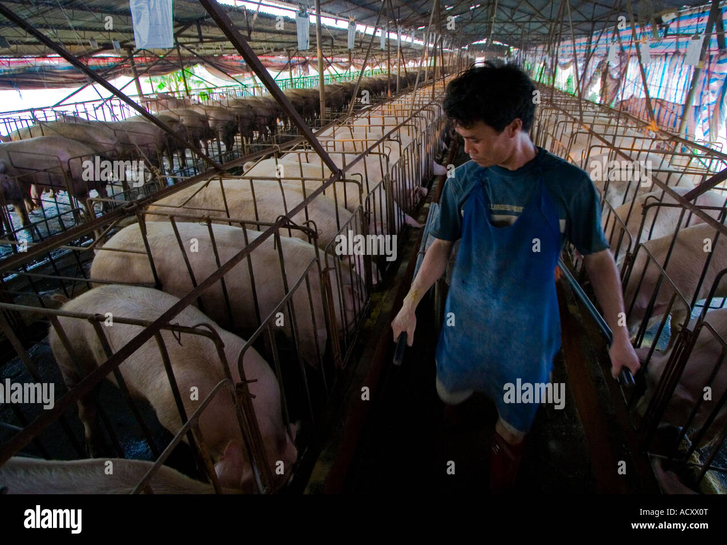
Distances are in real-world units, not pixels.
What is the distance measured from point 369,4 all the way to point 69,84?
41.9 feet

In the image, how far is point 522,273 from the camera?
1757 millimetres

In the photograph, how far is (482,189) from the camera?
1787 mm

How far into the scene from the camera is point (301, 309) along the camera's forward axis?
333 cm

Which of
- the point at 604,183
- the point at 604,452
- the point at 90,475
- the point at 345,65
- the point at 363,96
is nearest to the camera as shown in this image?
the point at 90,475

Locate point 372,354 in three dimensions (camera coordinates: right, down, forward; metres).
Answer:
(0.07, 0.68, 3.20)

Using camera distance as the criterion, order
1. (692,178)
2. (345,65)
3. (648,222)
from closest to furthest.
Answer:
1. (648,222)
2. (692,178)
3. (345,65)

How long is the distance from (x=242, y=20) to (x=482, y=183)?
14319 mm

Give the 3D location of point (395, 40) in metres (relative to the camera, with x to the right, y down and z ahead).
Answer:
(2.43, -17.74, 29.64)

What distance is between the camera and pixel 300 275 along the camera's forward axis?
3.42m

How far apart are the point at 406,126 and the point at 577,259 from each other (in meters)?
5.27

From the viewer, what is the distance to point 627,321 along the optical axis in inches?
137

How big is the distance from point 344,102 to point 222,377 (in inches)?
854

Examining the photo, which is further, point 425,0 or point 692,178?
point 425,0

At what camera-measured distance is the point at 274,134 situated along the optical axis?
15.8 meters

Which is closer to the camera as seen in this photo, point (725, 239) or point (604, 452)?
point (604, 452)

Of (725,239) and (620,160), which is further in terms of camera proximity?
(620,160)

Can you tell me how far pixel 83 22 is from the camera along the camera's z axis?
1083cm

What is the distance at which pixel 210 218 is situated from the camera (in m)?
3.06

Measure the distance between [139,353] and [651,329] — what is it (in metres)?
4.81

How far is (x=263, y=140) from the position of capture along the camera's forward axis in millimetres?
14665

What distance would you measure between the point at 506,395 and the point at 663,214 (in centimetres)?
409

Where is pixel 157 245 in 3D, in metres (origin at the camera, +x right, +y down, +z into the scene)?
(-2.00, -0.26, 3.76)
